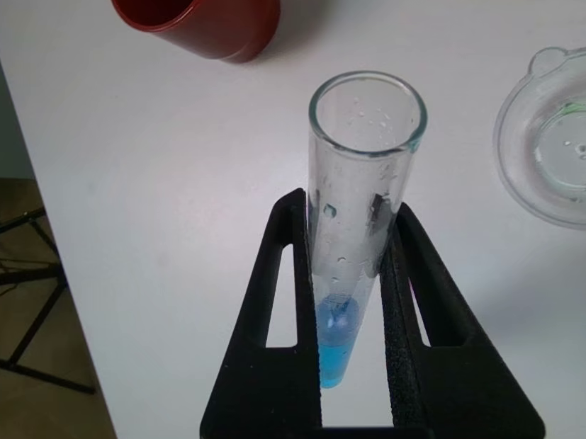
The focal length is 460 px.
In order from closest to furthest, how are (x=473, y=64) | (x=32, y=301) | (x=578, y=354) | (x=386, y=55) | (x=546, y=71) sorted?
(x=546, y=71) < (x=578, y=354) < (x=473, y=64) < (x=386, y=55) < (x=32, y=301)

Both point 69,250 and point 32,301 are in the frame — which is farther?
point 32,301

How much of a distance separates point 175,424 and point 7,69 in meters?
0.39

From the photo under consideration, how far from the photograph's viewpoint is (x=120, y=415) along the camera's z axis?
0.41 metres

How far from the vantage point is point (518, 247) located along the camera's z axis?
10.57 inches

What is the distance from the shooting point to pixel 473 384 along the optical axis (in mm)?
73

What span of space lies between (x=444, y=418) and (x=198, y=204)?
32.1 cm

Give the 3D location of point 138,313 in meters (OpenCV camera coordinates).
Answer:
(-0.135, 0.082, 0.402)

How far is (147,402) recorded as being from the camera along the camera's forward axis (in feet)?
1.31

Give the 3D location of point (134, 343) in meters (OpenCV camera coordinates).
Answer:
(-0.140, 0.110, 0.405)

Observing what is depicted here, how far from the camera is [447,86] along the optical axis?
11.25 inches

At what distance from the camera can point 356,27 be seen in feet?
1.02

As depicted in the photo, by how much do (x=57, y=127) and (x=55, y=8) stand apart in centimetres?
11.3

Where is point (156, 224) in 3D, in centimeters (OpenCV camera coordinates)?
(-11.5, 0.5, 39.1)

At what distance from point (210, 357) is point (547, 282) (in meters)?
0.25

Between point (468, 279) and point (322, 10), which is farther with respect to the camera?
point (322, 10)

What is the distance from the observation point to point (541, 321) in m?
0.26

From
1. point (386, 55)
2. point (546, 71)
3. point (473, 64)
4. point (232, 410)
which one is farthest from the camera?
point (386, 55)

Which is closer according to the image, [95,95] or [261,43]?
[261,43]

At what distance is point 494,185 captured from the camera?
27.4cm

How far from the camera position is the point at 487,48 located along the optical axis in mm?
275

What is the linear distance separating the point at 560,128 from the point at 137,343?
362mm
